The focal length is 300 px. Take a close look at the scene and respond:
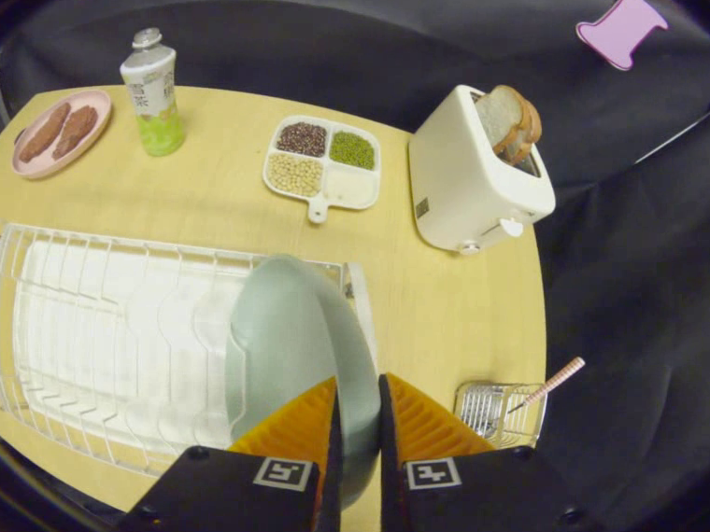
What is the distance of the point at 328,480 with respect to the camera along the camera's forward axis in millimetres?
67

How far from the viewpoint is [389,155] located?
0.50 meters

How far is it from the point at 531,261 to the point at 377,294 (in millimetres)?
378

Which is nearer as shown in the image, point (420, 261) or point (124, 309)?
point (124, 309)

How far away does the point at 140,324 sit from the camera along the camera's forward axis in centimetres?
27.4

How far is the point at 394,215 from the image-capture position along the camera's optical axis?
0.46 metres

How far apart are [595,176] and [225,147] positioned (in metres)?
0.98

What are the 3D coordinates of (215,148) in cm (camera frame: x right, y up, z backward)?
(-21.5, 20.3, -39.0)

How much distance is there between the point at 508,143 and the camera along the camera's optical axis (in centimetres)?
31.0

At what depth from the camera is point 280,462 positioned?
6.7cm

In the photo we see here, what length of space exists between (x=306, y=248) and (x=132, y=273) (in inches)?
9.01

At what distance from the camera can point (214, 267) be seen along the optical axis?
32.5cm

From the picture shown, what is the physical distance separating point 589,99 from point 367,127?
556 mm

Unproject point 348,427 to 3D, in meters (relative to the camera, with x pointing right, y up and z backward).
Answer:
(-0.003, -0.072, -0.100)

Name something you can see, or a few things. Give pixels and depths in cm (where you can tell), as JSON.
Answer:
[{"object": "dish rack", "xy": [68, 330]}, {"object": "plate", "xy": [292, 340]}, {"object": "spoon", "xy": [549, 385], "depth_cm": 27.7}, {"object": "table", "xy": [208, 198], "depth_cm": 35.5}, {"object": "small wire basket", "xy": [499, 411]}]

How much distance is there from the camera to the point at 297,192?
0.39 meters

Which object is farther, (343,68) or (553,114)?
(553,114)

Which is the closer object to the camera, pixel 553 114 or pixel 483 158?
pixel 483 158
